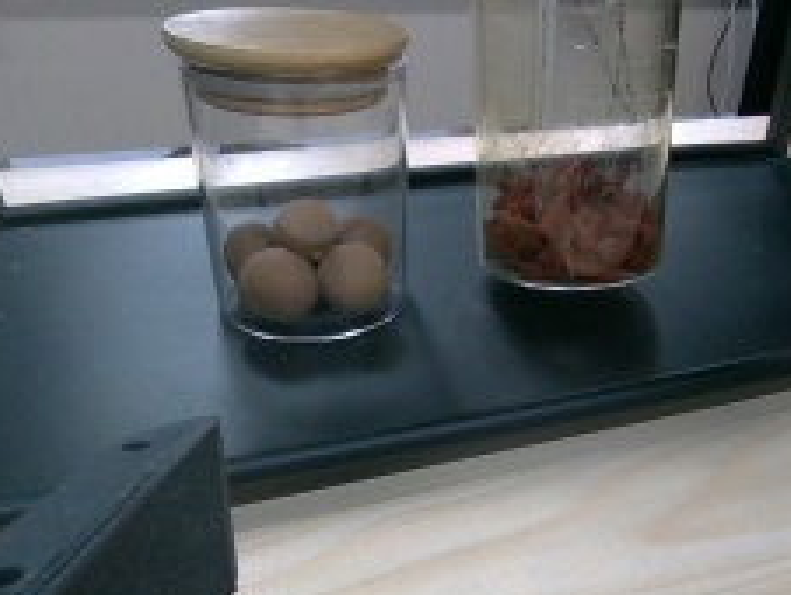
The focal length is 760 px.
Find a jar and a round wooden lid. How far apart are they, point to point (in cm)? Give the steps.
Jar: pixel (292, 71), depth ≈ 19.3 cm
Round wooden lid: pixel (246, 40), depth ≈ 19.8 cm
Gap across the image ≈ 1.7 cm
Depth gap = 19.8 − 19.3 = 0.5 cm
Distance = √(gap across the image² + depth gap²) = √(1.7² + 0.5²) = 1.8 cm
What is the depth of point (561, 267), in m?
0.257
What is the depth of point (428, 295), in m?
0.269
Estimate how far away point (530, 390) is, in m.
0.222
